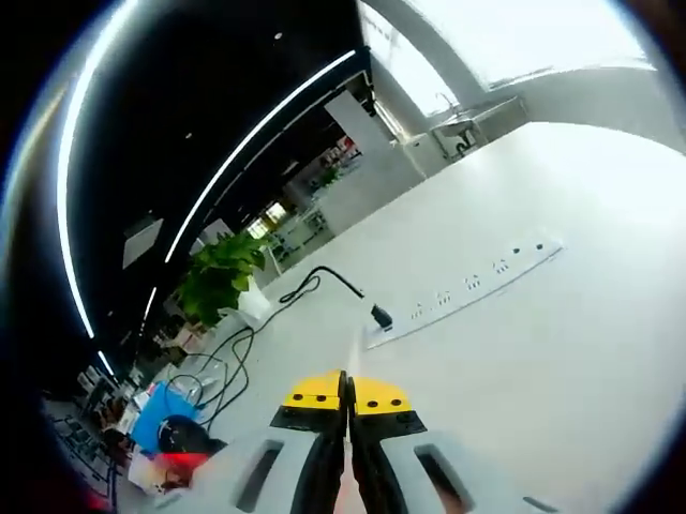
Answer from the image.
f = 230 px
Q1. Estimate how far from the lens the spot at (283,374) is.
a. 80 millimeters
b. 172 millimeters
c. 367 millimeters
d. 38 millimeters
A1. c

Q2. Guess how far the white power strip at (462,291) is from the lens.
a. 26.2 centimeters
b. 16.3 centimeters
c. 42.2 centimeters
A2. a

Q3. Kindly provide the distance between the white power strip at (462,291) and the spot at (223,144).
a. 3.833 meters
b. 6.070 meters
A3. a

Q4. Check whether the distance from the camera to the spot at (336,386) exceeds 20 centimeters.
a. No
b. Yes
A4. a

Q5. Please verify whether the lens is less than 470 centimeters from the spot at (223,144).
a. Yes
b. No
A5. a

